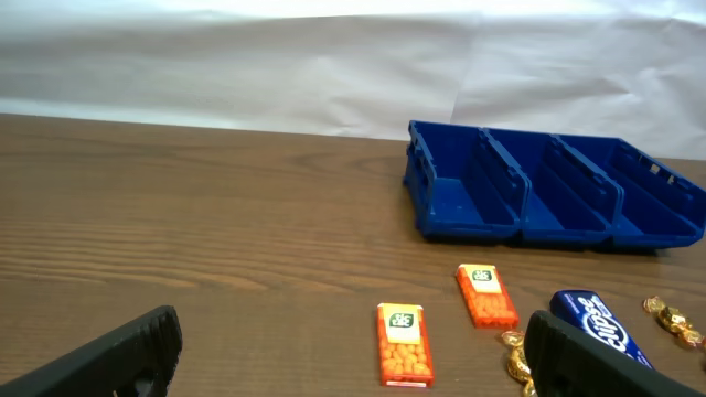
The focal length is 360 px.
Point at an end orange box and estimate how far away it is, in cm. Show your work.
Position in the image: (493, 313)
Edge pixels: (474, 264), (499, 327)
Apparent size = sqrt((499 - 474)^2 + (327 - 264)^2) = 68 px
Real size: about 6.3 cm
Distance = focal length * real size / apparent size = 360 * 6.3 / 68 = 33.4 cm
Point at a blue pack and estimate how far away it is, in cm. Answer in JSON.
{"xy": [577, 307], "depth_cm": 30.1}
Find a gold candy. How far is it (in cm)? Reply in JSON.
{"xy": [513, 338], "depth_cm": 29.6}
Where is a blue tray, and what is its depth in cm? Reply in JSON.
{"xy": [505, 191], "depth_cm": 39.6}
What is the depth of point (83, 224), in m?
0.373
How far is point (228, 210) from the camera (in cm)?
41.7
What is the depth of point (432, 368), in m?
0.271
